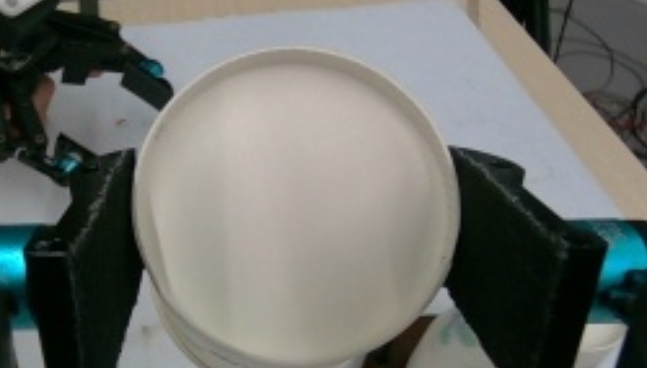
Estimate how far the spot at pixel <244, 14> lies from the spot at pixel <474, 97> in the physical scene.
244 millimeters

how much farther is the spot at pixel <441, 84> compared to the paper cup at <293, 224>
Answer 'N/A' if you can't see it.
433 millimeters

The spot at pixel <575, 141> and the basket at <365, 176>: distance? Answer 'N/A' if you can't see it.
N/A

